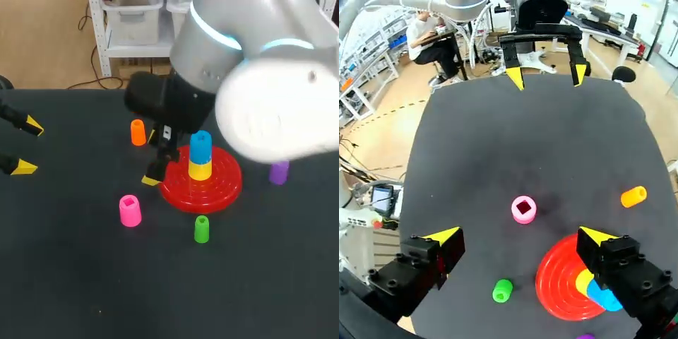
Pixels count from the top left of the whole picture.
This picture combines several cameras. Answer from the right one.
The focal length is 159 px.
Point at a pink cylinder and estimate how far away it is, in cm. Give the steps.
Location: (524, 210)
Opposite edges: (511, 209), (537, 209)
Span in pixels = 537 - 511 = 26 px
True span ≈ 3.6 cm
Distance = focal length * true span / span in pixels = 159 * 3.6 / 26 = 22.0 cm
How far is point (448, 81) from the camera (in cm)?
164.8
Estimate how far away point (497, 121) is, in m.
0.35
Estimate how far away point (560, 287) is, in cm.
19.9
